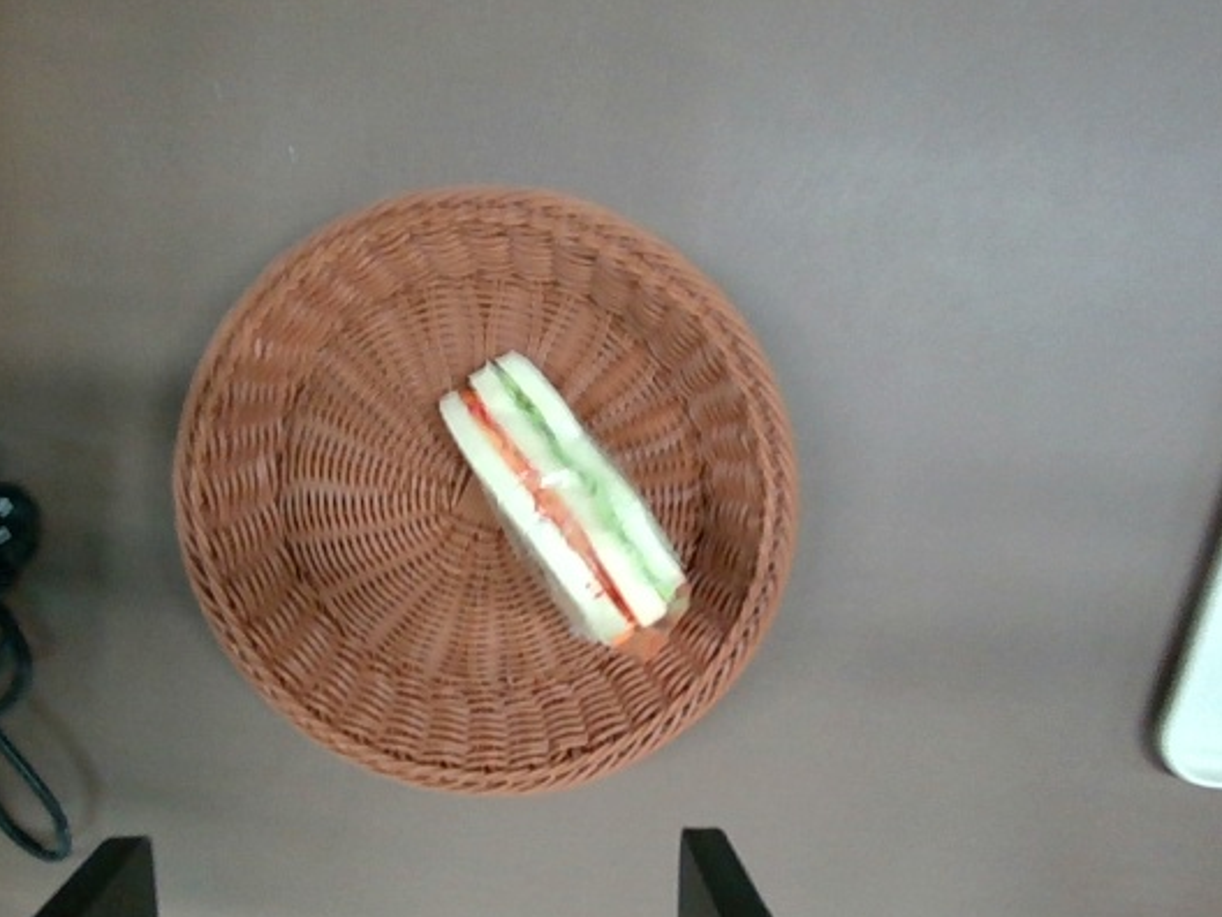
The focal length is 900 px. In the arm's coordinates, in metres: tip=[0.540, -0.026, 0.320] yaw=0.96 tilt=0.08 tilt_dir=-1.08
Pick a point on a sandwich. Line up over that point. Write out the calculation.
Sandwich: pixel (561, 501)
Spot straight below the gripper: (526, 542)
Error right in the image ~ 0.015 m
Error up in the image ~ 0.018 m
Image right, in the arm's axes = (cos(yaw), sin(yaw)) = (cos(0.96), sin(0.96)) = (0.574, 0.819)
Image up, in the arm's axes = (-sin(yaw), cos(yaw)) = (-0.819, 0.574)
Move = error right * image right + error up * image up = 0.015 * (0.574, 0.819) + 0.018 * (-0.819, 0.574) = (-0.006, 0.023) m
Target = tip + move = (0.540, -0.026) + (-0.006, 0.023) = (0.534, -0.003) m
Length of the move = sqrt((-0.006)**2 + 0.023**2) = 0.024 m
Lined up to begin with (within 0.02 m)? 0.024 >= 0.02, so no
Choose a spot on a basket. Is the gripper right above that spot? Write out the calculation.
Basket: pixel (327, 605)
Spot straight below the gripper: (526, 542)
Error right in the image ~ -0.112 m
Error up in the image ~ -0.056 m
Image right, in the arm's axes = (cos(yaw), sin(yaw)) = (cos(0.96), sin(0.96)) = (0.574, 0.819)
Image up, in the arm's axes = (-sin(yaw), cos(yaw)) = (-0.819, 0.574)
Move = error right * image right + error up * image up = -0.112 * (0.574, 0.819) + (-0.056) * (-0.819, 0.574) = (-0.018, -0.124) m
Target = tip + move = (0.540, -0.026) + (-0.018, -0.124) = (0.522, -0.150) m
Length of the move = sqrt((-0.018)**2 + (-0.124)**2) = 0.125 m
Lined up (within 0.02 m)? 0.125 >= 0.02, so no
